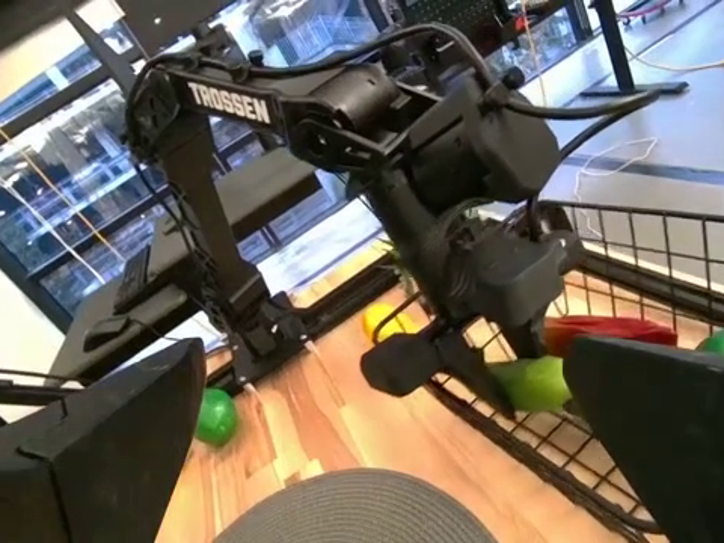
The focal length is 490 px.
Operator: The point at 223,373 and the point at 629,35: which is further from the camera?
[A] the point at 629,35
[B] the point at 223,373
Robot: A
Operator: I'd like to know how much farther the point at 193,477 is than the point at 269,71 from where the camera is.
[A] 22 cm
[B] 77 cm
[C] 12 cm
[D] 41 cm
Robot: A
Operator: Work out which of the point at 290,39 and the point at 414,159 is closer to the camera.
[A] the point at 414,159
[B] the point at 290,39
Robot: A
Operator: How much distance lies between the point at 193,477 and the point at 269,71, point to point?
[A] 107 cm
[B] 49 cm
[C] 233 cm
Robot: B
